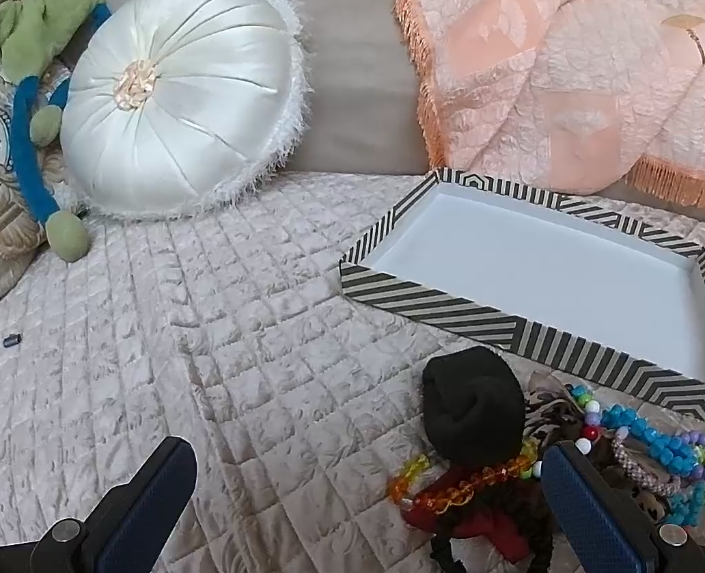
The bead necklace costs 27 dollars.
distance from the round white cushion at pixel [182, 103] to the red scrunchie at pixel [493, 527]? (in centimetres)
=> About 52.6 cm apart.
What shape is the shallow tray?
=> The tray is rectangular.
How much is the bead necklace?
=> 27 dollars
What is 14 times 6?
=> 14 times 6 is 84.
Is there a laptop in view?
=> No, there isn't.
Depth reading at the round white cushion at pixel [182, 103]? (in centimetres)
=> It's roughly 45.6 cm from the lens.
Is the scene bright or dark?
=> Bright
